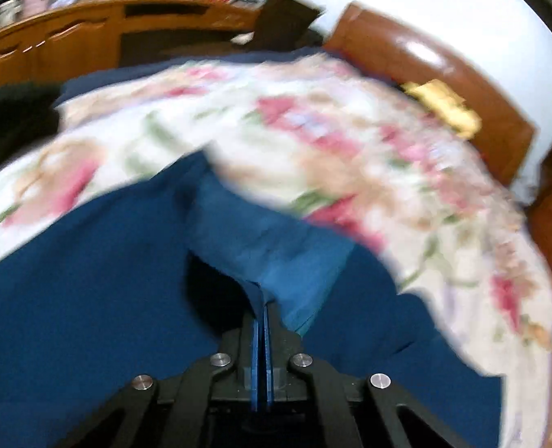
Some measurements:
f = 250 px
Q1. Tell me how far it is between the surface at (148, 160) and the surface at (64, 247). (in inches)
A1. ~6.0 in

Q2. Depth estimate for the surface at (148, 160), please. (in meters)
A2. Looks like 0.273 m.

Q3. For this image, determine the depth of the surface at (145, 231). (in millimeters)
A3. I'd estimate 188 mm.

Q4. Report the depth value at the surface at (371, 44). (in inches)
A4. Roughly 50.5 in.

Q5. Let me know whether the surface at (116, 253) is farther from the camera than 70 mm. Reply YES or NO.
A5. YES

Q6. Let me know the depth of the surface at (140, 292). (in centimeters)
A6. Close to 15.8 cm.

